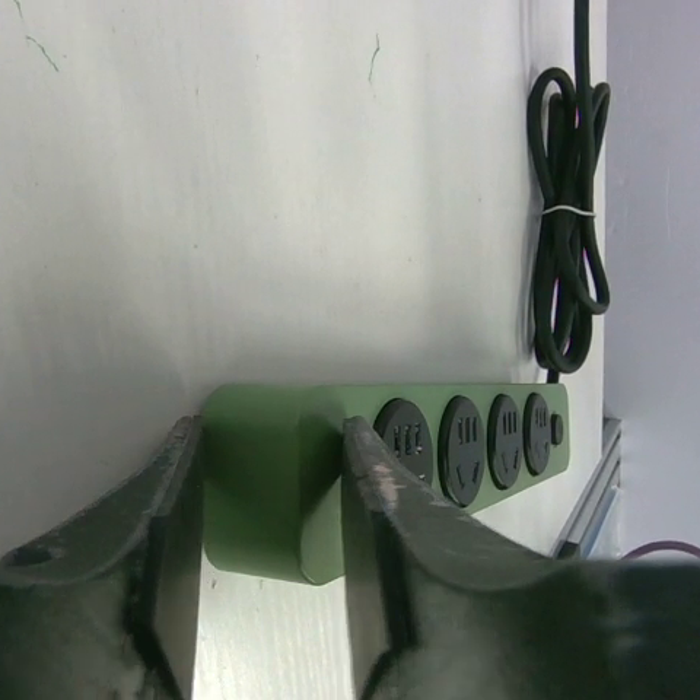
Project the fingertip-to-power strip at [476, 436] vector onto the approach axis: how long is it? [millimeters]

33 mm.

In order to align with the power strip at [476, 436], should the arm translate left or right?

Right.

